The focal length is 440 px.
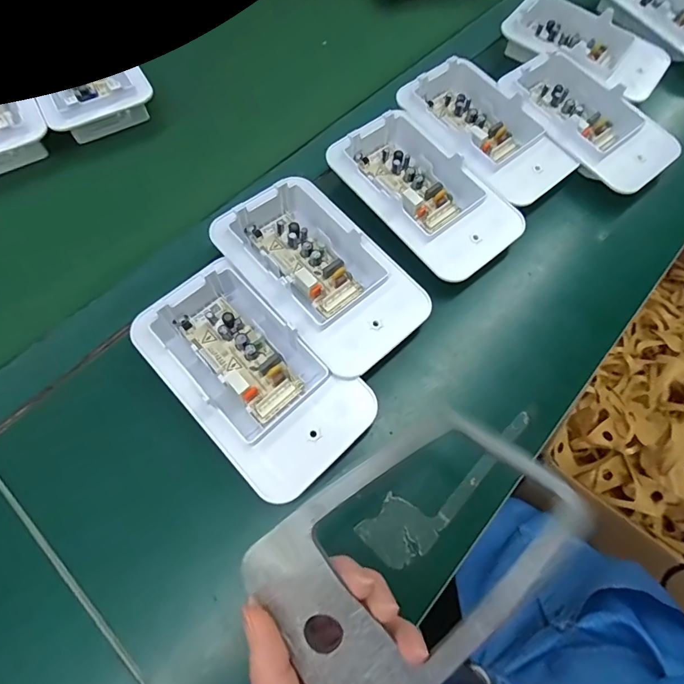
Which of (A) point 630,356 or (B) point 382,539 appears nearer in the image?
(B) point 382,539

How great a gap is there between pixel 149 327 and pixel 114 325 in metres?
0.090

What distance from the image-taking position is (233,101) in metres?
0.530

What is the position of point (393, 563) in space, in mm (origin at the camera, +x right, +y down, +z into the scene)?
(35, 145, 302)

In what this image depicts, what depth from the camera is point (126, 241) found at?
51.6cm

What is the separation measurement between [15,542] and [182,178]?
15.82 inches

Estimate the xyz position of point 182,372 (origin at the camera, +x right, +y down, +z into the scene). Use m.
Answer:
(-0.114, 0.021, 0.325)

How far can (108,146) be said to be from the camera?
49.9 centimetres

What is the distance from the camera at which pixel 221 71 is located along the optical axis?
1.725ft

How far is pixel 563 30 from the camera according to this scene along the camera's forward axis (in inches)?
19.19

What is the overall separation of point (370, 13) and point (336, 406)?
0.519 metres

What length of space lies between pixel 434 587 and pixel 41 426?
29.9 cm

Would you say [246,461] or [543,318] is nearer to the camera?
[246,461]

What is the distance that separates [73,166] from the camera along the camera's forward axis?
482 mm

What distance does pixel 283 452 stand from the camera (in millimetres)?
308

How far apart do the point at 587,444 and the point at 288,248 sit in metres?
0.584

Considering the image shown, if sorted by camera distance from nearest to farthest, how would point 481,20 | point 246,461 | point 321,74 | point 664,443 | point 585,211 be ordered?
1. point 246,461
2. point 585,211
3. point 481,20
4. point 321,74
5. point 664,443

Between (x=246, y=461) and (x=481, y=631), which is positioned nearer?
(x=481, y=631)

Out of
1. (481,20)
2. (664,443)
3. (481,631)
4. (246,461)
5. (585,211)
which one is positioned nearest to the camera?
(481,631)

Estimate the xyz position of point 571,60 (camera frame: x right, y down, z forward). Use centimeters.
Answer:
(24.3, -29.9, 44.6)

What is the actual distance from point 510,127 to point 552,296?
187 millimetres

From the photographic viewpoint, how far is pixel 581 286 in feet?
1.301

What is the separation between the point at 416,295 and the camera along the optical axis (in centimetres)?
35.4
